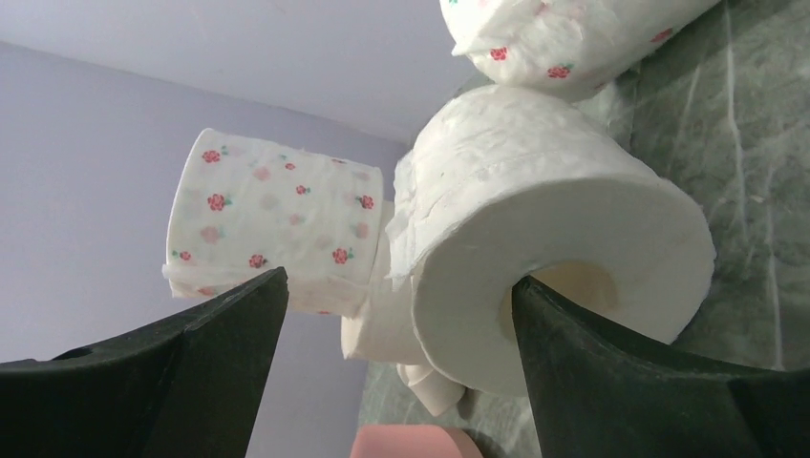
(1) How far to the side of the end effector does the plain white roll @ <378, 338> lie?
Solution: Left: 1.5 centimetres.
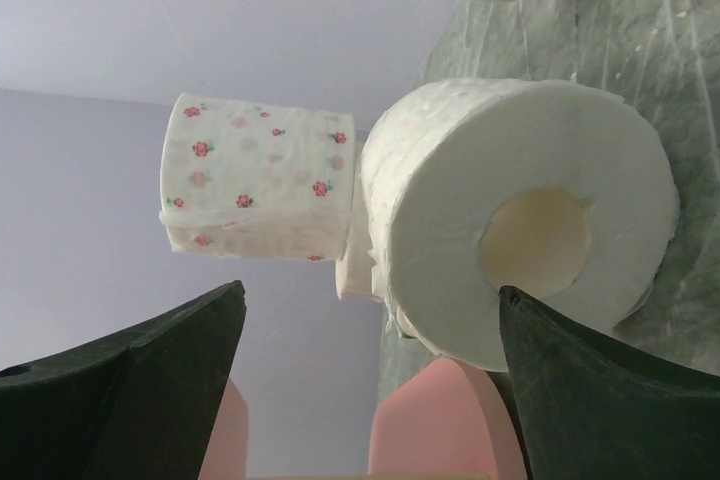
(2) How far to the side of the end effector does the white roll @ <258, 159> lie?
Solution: Left: 7.2 centimetres.
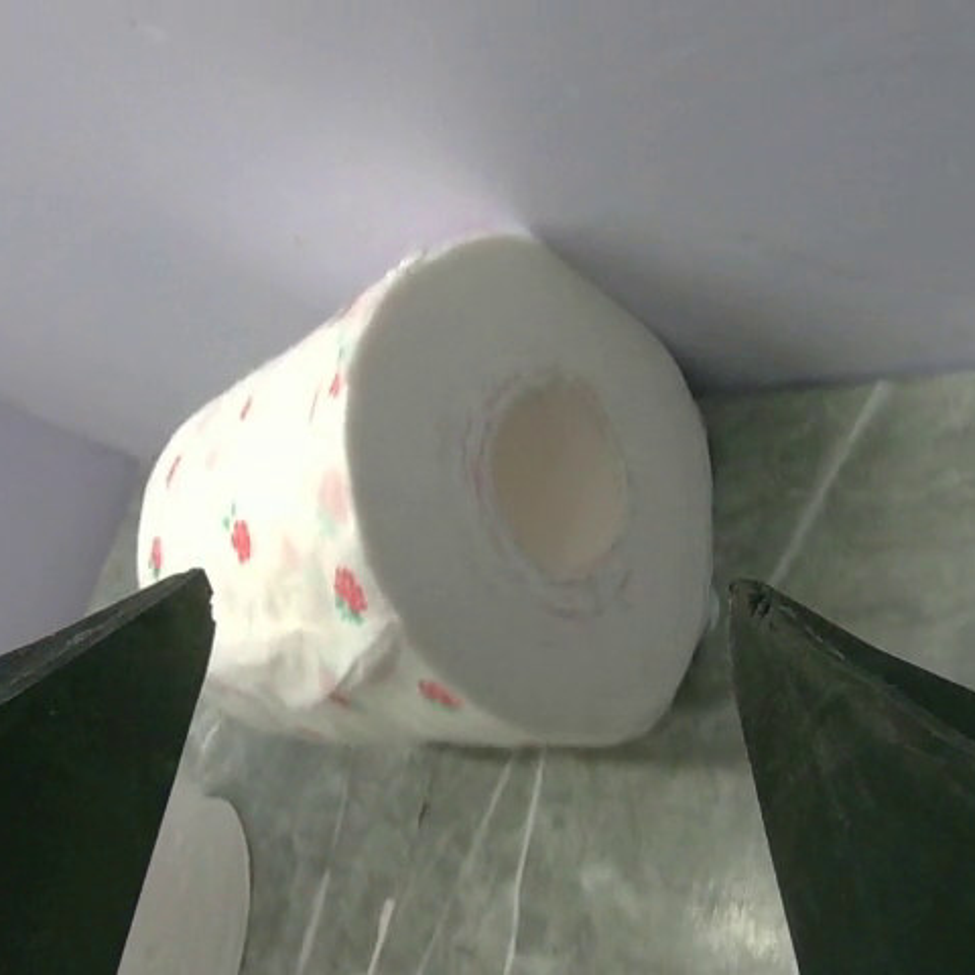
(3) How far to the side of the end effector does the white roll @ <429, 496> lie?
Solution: Left: 0.7 centimetres.
